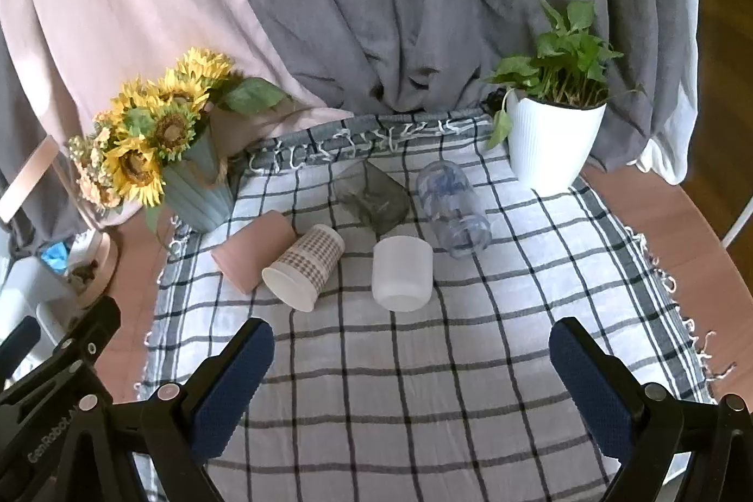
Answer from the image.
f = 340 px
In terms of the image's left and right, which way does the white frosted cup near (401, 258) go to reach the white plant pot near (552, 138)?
right

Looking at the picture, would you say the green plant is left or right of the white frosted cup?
right

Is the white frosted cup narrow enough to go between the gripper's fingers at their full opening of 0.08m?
yes

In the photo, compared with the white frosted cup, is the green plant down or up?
up

